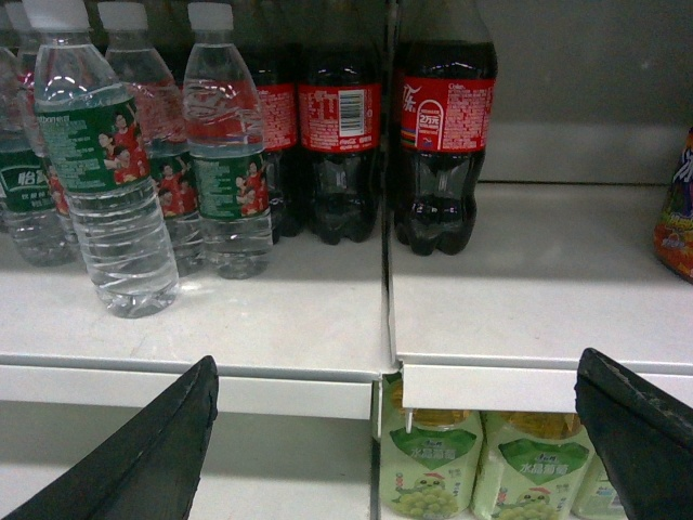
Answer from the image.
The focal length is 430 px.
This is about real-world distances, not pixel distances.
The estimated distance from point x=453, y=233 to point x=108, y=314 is 31.0 cm.
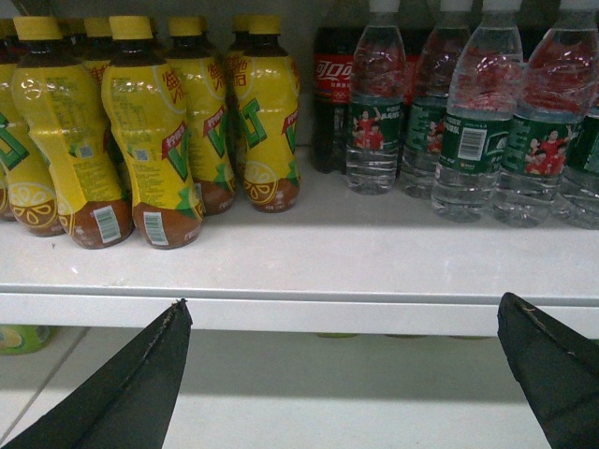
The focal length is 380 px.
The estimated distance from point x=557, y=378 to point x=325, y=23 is 54.0 cm.
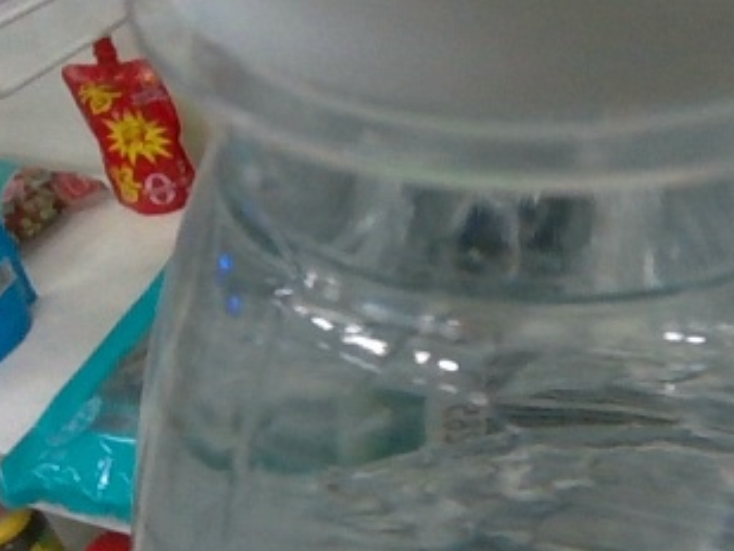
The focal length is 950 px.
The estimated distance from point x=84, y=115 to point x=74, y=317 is 18.7 cm.
